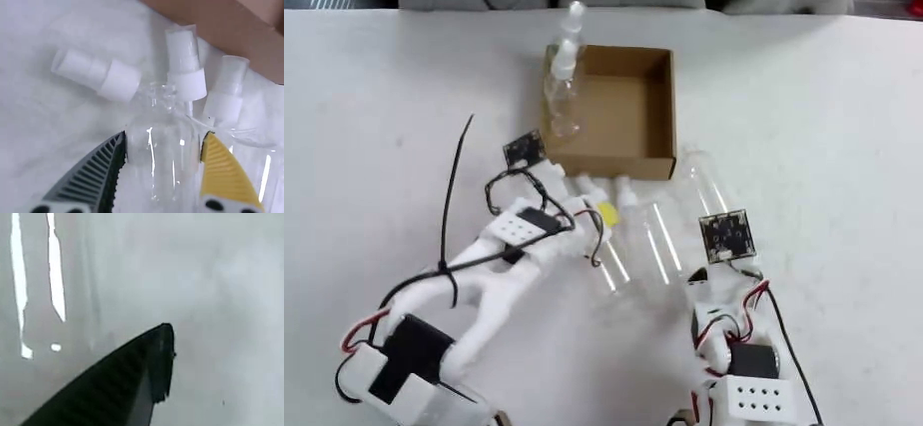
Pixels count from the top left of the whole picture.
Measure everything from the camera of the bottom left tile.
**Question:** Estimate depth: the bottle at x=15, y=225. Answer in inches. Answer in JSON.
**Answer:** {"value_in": 6.2}

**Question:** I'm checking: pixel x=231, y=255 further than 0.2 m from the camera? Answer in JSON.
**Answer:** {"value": false}

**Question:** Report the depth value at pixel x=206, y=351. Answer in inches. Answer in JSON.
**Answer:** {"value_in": 6.2}

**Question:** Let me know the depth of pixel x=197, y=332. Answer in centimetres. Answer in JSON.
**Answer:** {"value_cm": 15.8}

